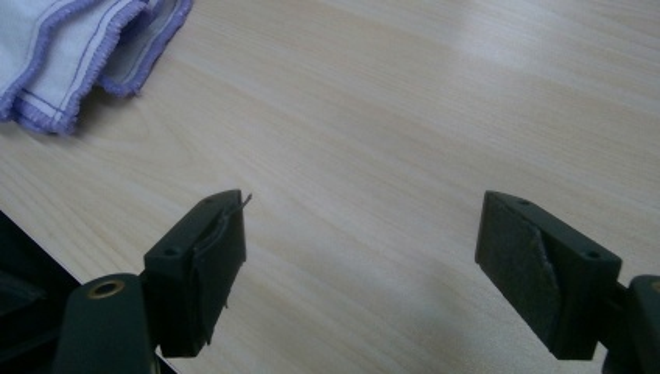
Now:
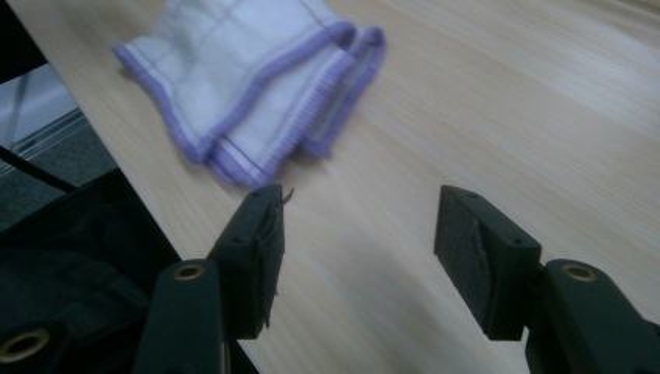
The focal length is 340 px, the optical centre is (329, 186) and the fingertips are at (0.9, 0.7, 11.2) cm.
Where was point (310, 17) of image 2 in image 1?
out of view
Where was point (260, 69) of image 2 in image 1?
[44, 21]
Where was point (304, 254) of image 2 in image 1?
[123, 180]
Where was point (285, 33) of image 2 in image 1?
out of view
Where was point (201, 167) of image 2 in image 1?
[14, 125]
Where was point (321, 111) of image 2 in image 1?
[112, 52]
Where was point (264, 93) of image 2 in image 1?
[55, 44]
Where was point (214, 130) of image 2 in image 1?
[12, 86]
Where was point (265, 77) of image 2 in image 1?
[49, 27]
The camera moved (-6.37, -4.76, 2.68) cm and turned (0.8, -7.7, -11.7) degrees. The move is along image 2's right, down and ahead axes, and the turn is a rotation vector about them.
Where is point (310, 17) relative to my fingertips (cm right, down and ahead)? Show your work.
Match in image 1: out of view, so can't triangulate
Estimated depth ≈ 16.0 cm
Right of the camera = (x − centre x) × depth / focal length = (310 − 329) × 16.0 / 340 = -0.9 cm
Down from the camera = (y − centre y) × depth / focal length = (17 − 186) × 16.0 / 340 = -8.0 cm
Offset = (right, down, depth) − fingertips = (-0.9, -8.0, 16.0) − (0.9, 0.7, 11.2) = (-1.8, -8.7, 4.8) cm
Would closing now pinch that exact spot? no
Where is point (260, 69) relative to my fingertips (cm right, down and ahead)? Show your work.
Match in image 1: (44, 21)
Lens distortion: small
Corrected for the turn = (44, 21) rotated by (-0.8, 7.7, 11.7) degrees = (149, -4)
Disparity in x = 149 − 260 = -111 px
Pixels from centre = 149 − 329 = -180 px
Depth = (focal length × move right − pixels from centre × move ahead) / disparity = (340 × (-6.37) − (-180) × 2.68) / (-111) = (-2165.8 − (-482.4)) / (-111) = -1683.4 / (-111) = 15.2 cm
Right of the camera = (x − centre x) × depth / focal length = (260 − 329) × 15.2 / 340 = -3.1 cm
Down from the camera = (y − centre y) × depth / focal length = (69 − 186) × 15.2 / 340 = -5.2 cm
Offset = (right, down, depth) − fingertips = (-3.1, -5.2, 15.2) − (0.9, 0.7, 11.2) = (-4.0, -5.9, 4.0) cm
Would closing now pinch that exact spot? no
